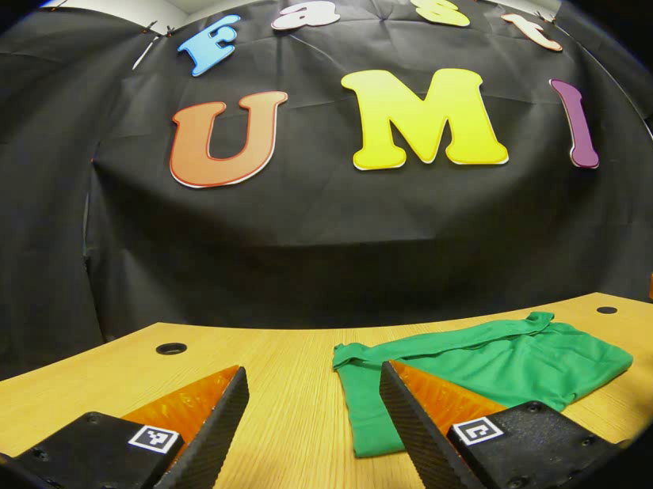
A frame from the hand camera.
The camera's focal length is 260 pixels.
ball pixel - not in frame
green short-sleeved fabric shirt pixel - (506,362)
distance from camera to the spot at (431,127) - 49.7 centimeters
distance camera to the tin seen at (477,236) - not found
